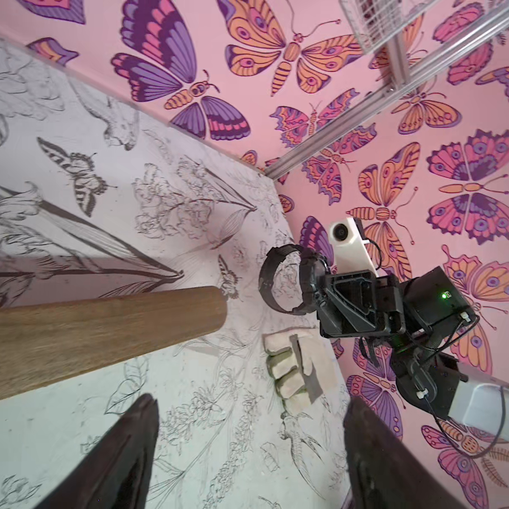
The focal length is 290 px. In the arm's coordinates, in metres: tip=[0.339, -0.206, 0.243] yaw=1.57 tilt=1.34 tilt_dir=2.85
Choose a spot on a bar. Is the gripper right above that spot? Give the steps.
Bar: at (58, 348)
Spot straight below the gripper: (5, 473)
Gap right in the image ≈ -0.024 m, ignoring height (the point only appears right of the landing spot because of the viewpoint)
Gap up in the image ≈ 0.056 m
Image right, in the arm's axes = (cos(yaw), sin(yaw)) = (cos(1.57), sin(1.57)) = (0.001, 1.000)
Image up, in the arm's axes = (-sin(yaw), cos(yaw)) = (-1.000, 0.001)
Move = gap right · image right + gap up · image up = -0.024 · (0.001, 1.000) + 0.056 · (-1.000, 0.001) = (-0.056, -0.024) m
Goal = tip + move = (0.339, -0.206) + (-0.056, -0.024) = (0.283, -0.230) m
Length of the move = √((-0.056)² + (-0.024)²) = 0.061 m
Lined up (within 0.02 m)? 0.061 ≥ 0.02, so no
